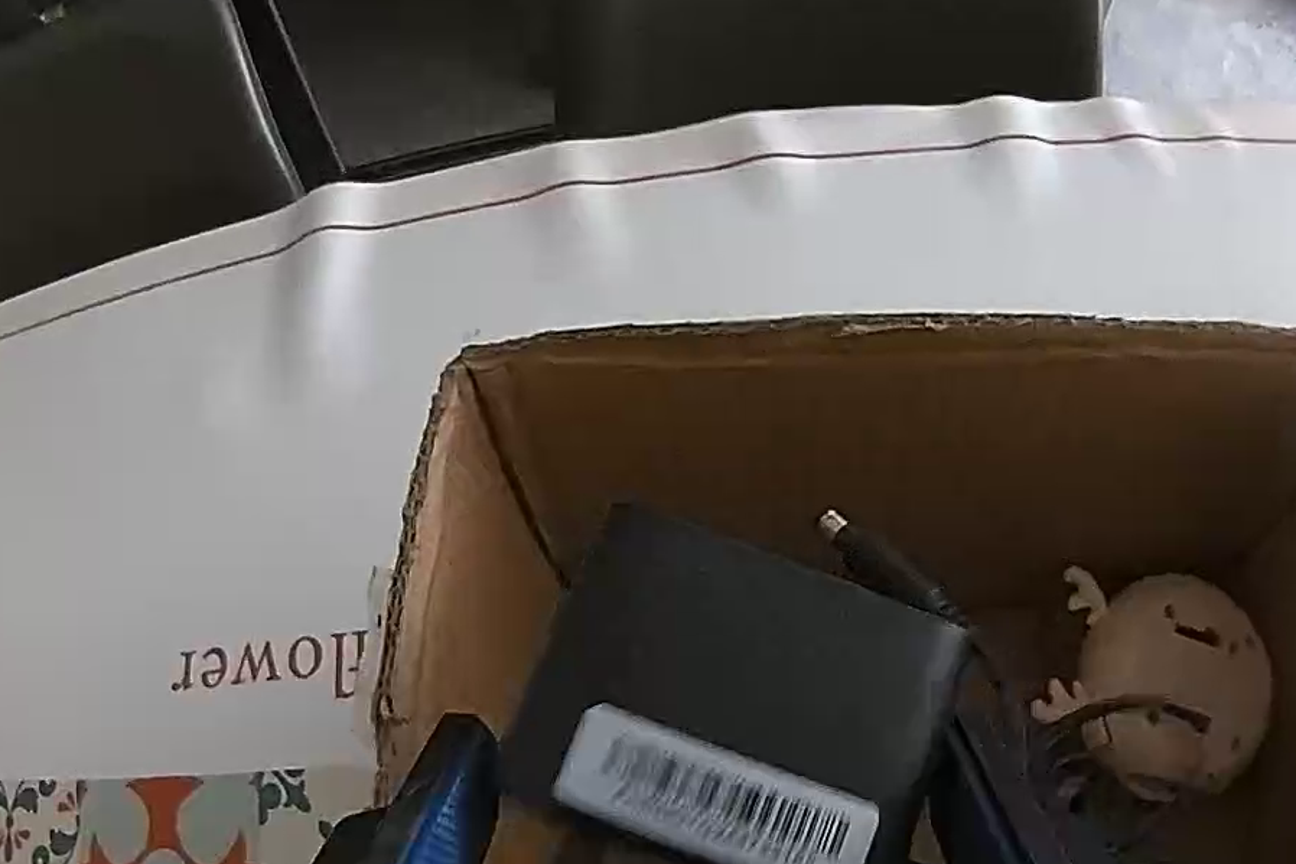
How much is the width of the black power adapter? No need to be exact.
approx. 5cm

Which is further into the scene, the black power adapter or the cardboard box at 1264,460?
the cardboard box

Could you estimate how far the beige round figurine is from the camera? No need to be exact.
approx. 24cm

